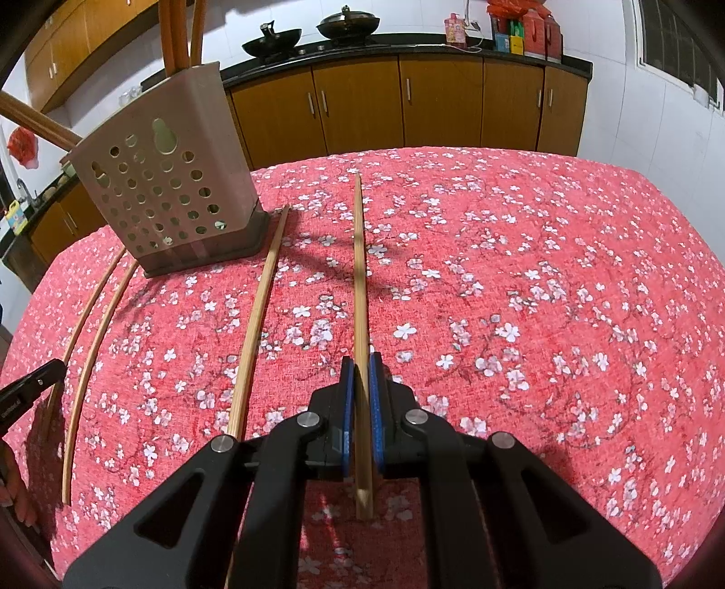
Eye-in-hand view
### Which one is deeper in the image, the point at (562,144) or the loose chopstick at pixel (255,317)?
Probably the point at (562,144).

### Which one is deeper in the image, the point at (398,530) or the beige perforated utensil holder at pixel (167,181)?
Probably the beige perforated utensil holder at pixel (167,181).

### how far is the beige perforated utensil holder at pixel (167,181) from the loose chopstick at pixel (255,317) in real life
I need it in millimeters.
They're about 110 mm apart.

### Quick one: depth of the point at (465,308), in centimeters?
14 cm.

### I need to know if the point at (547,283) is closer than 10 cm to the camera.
no

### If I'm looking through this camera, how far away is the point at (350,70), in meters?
It's roughly 0.90 m from the lens.

